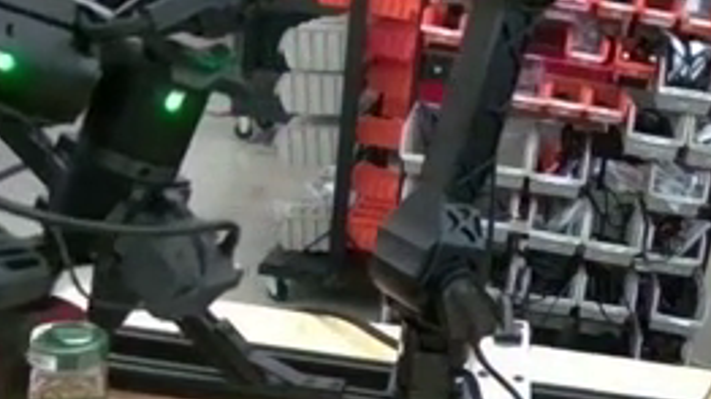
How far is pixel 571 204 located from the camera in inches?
91.08

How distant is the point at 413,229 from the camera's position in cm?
65.4

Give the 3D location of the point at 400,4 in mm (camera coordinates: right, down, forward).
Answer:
(152, -590, 2765)

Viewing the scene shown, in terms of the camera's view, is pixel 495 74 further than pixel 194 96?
Yes

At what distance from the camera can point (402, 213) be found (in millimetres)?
667

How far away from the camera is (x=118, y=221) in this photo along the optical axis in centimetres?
52.0

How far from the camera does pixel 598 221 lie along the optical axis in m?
2.304

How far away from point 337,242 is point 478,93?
7.034ft

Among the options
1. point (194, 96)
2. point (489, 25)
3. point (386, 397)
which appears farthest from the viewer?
point (386, 397)

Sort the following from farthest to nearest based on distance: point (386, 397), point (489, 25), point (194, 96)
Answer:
point (386, 397) > point (489, 25) > point (194, 96)

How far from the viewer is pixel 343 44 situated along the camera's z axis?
2855 millimetres

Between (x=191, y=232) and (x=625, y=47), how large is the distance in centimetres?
181.3

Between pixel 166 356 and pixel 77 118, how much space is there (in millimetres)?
302

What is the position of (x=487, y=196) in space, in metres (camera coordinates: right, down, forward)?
(0.102, -0.002, 0.664)

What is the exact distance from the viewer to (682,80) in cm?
209.6

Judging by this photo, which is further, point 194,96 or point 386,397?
point 386,397

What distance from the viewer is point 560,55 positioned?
7.051 feet

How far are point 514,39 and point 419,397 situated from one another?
28.1 cm

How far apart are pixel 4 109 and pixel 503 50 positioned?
321 millimetres

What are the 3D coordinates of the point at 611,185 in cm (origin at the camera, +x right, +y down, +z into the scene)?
(68.3, -3.9, 227.1)

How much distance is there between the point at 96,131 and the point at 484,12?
0.274 metres

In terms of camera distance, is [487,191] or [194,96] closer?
[194,96]

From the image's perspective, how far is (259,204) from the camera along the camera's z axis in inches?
137.48
